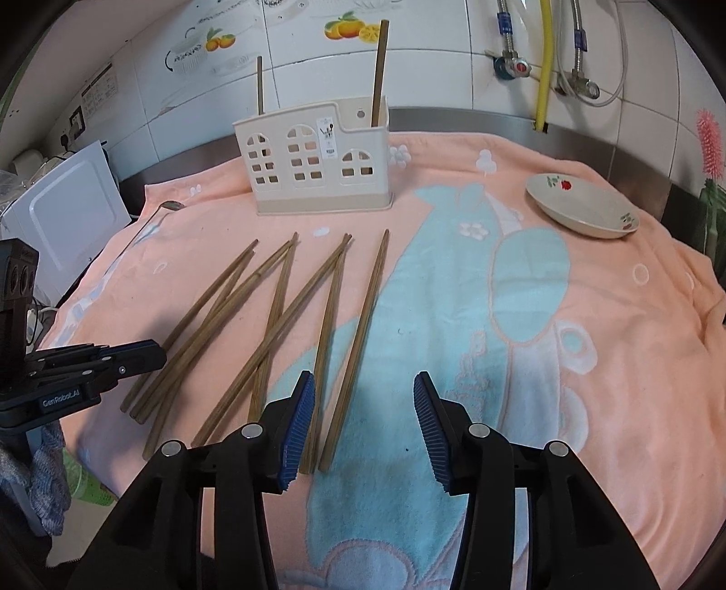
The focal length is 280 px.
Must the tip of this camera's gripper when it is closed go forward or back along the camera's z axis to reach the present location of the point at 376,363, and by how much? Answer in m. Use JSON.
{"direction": "forward", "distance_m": 0.053}

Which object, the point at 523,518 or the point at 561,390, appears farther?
the point at 561,390

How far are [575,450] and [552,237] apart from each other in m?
0.247

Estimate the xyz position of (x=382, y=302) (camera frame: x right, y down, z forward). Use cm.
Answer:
(1.6, -0.6, 22.0)

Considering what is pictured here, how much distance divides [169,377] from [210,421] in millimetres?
63

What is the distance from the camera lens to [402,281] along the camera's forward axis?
23.6 cm

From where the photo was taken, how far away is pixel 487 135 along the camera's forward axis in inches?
13.87

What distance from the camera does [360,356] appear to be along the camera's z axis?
7.35 inches

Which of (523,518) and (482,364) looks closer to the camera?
(523,518)

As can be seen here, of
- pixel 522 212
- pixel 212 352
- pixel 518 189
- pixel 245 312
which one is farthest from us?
pixel 518 189

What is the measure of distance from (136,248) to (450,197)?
0.501m

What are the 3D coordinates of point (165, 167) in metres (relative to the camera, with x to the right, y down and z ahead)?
(-0.432, -0.312, 0.442)

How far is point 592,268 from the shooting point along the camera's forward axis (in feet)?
0.713

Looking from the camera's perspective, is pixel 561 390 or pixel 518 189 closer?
pixel 561 390

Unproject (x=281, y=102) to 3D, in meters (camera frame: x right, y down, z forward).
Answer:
(-0.140, -0.359, 0.375)

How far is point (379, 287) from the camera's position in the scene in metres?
0.234

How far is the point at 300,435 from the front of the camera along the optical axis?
0.085 m

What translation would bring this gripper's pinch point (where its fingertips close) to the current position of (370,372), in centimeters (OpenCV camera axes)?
(0.5, 0.5, 4.8)

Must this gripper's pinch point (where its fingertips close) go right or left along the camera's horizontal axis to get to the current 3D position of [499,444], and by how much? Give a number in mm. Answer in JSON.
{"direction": "right", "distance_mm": 36}

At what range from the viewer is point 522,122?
1.069 ft

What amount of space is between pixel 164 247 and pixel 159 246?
0.048ft

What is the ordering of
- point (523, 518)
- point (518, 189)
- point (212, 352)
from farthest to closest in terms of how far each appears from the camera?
point (518, 189) > point (212, 352) > point (523, 518)

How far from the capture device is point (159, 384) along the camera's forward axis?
0.570 feet

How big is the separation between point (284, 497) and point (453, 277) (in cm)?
20.9

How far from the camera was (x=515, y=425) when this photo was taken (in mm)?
137

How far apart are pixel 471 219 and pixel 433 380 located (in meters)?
0.220

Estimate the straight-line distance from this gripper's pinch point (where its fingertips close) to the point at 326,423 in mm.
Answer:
46
